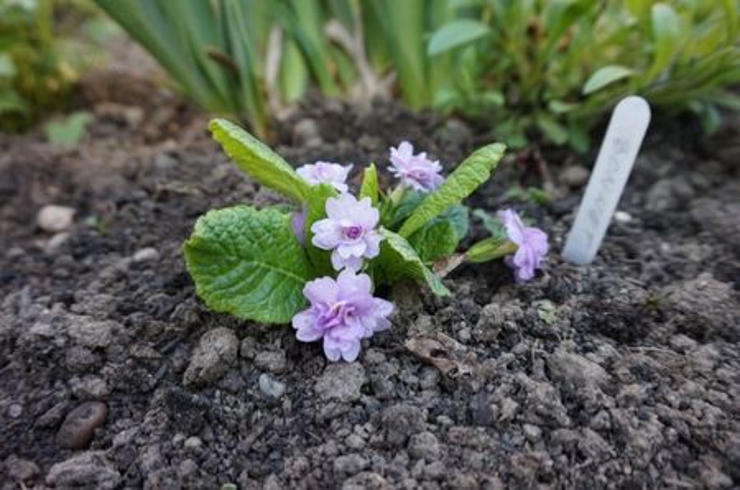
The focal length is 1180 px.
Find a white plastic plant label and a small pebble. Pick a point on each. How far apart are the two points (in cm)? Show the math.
White plastic plant label: pixel (607, 180), depth: about 56.1 cm
Small pebble: pixel (81, 425), depth: about 51.3 cm
Offset across the image: about 26.2 cm
Depth offset = 56.1 - 51.3 = 4.8 cm
Total distance = sqrt(offset across the image^2 + depth offset^2) = sqrt(26.2^2 + 4.8^2) = 26.6 cm
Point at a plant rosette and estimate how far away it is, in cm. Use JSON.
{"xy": [342, 240], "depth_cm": 50.7}
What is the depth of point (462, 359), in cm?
52.0
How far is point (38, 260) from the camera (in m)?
0.649
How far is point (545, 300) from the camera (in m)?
0.563
